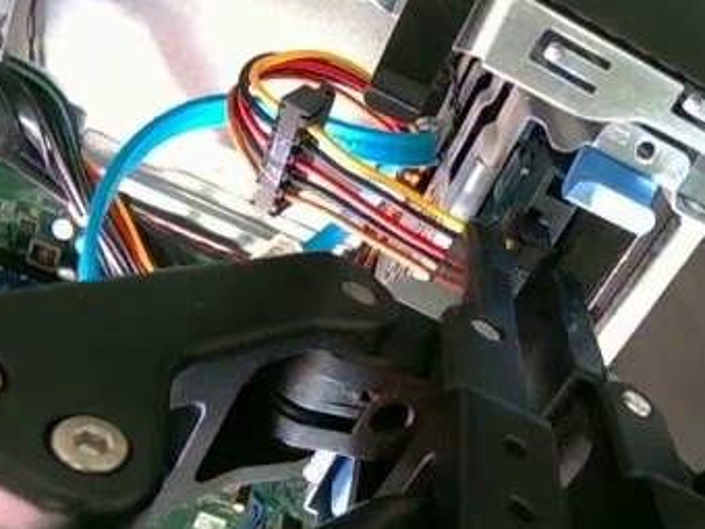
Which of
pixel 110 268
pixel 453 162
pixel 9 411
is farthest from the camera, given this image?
pixel 110 268

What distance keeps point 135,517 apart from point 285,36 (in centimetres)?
24.7

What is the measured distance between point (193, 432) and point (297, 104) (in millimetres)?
74

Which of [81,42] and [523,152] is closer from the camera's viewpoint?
[523,152]

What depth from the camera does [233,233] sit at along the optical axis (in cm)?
32.9

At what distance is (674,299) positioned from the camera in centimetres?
26.8

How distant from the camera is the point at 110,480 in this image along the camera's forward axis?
0.231ft

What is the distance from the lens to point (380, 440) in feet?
0.364

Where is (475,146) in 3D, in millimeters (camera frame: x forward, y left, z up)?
(179, -27, 25)

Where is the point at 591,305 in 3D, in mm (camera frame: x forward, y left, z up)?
(161, -48, -8)

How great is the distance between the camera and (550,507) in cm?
8.2

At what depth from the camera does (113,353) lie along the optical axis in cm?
8.4

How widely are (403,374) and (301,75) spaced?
0.303 feet

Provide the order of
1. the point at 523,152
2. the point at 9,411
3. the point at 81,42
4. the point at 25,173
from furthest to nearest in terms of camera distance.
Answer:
the point at 81,42
the point at 25,173
the point at 523,152
the point at 9,411

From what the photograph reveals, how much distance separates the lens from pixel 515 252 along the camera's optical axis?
0.500 feet

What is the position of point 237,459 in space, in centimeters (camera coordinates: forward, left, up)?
(10.9, 1.5, -2.6)

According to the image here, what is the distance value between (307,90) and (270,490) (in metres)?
0.247

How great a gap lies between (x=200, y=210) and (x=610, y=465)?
24.5 cm

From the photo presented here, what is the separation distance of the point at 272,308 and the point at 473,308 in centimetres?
3.3

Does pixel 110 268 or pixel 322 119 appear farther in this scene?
pixel 110 268

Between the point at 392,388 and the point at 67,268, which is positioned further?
the point at 67,268

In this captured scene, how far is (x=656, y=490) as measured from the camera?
0.305 ft

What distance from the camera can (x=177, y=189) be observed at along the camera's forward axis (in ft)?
1.062
